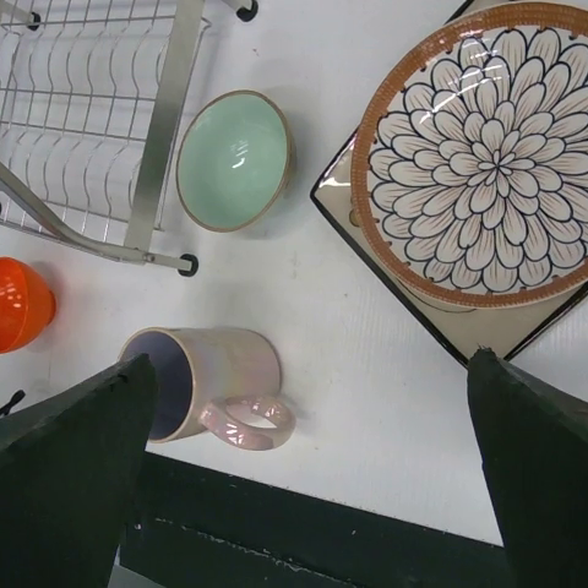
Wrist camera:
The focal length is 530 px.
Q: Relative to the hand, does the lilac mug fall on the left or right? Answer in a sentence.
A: The lilac mug lies to the gripper's left.
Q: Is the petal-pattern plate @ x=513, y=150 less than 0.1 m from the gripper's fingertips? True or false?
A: false
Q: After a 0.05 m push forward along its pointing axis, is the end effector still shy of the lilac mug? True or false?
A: true
